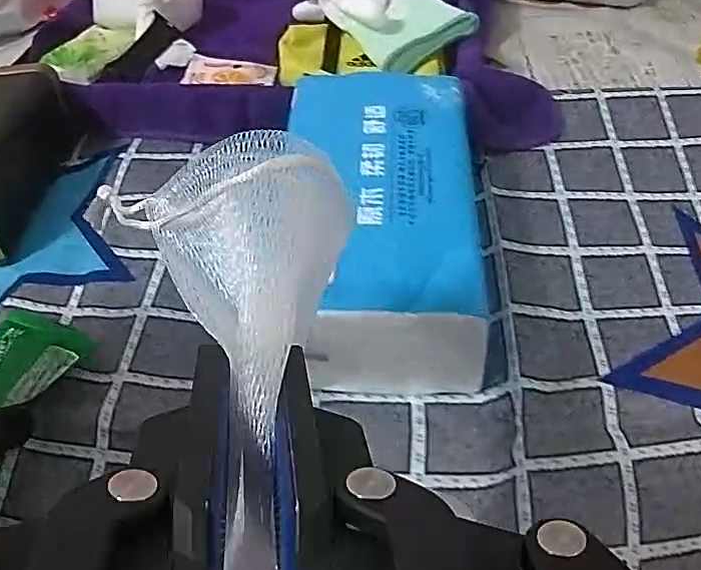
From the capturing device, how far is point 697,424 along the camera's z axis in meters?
0.226

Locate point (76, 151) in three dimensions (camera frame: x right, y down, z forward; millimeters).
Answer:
(-181, -87, 372)

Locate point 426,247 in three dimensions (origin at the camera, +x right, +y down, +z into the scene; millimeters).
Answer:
(28, -13, 230)

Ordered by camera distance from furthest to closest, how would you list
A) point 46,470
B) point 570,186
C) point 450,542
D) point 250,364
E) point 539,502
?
point 570,186, point 46,470, point 539,502, point 250,364, point 450,542

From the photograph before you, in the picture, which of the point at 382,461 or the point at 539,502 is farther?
the point at 382,461

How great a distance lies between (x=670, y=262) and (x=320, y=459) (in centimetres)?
26.5

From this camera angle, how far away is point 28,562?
62 millimetres

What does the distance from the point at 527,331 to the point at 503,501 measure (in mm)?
82

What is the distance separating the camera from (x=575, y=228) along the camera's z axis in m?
0.307

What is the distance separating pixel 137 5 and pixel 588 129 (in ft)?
1.150

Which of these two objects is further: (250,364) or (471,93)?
(471,93)

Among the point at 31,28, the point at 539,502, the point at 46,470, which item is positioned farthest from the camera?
the point at 31,28

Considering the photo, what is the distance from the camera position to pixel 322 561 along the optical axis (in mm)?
75

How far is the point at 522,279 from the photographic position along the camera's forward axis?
287 mm

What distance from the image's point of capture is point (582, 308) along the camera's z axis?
27.6 cm

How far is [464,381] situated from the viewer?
24.6 cm

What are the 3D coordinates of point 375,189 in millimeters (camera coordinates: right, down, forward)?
(10, -38, 249)

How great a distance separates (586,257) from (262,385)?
0.738 ft

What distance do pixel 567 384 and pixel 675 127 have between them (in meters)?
0.200

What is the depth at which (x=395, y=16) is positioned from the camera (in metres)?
0.381

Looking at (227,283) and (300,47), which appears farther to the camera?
(300,47)

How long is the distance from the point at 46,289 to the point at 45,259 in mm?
22

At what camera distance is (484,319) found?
21.8 centimetres
